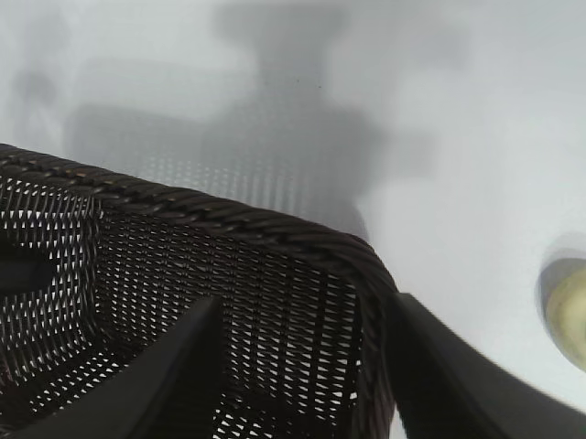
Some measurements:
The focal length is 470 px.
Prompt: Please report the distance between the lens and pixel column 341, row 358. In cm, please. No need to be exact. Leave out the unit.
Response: 33

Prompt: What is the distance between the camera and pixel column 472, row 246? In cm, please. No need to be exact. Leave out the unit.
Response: 30

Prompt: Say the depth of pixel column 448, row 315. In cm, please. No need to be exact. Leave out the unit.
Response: 31

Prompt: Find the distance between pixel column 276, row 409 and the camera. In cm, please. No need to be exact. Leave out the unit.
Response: 34

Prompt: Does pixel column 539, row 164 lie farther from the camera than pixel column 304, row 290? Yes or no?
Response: No.

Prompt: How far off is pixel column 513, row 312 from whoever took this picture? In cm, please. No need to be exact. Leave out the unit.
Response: 29

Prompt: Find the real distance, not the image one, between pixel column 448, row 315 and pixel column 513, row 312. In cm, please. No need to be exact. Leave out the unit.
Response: 4

